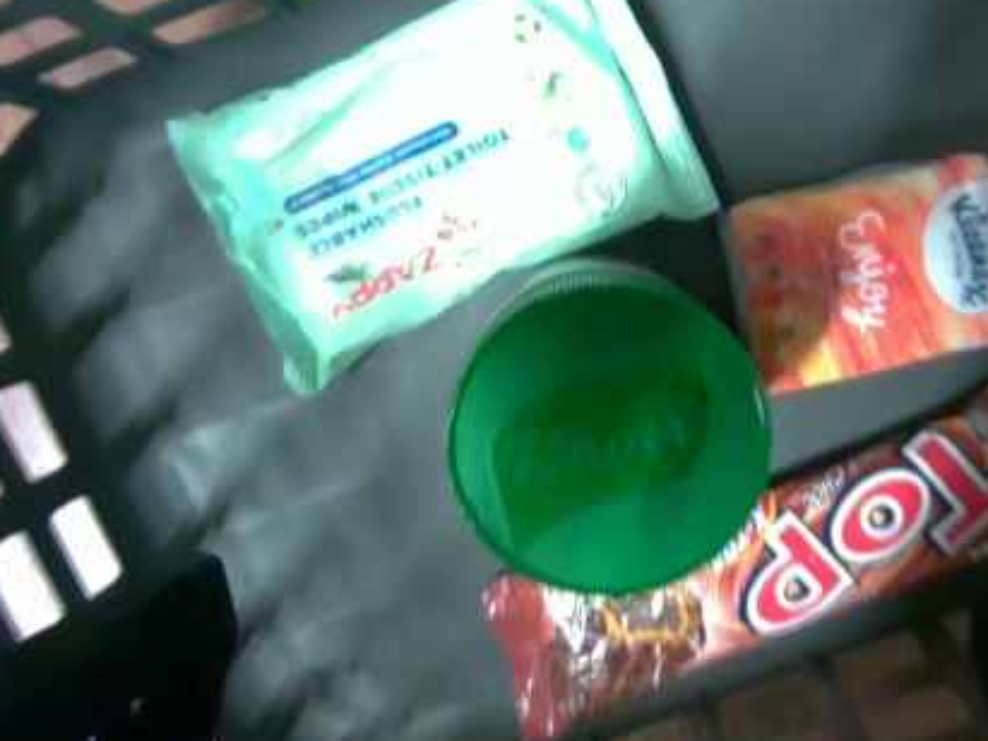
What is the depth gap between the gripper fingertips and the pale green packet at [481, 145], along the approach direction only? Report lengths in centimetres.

13.3 centimetres

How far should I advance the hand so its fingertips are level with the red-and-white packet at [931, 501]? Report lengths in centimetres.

11.3 centimetres

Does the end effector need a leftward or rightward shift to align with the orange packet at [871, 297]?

right

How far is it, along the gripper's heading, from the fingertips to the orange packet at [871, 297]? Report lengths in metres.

0.122 metres

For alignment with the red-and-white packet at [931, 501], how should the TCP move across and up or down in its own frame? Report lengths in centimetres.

right by 9.9 centimetres, down by 7.7 centimetres

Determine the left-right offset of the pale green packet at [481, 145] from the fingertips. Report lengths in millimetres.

left by 30 millimetres

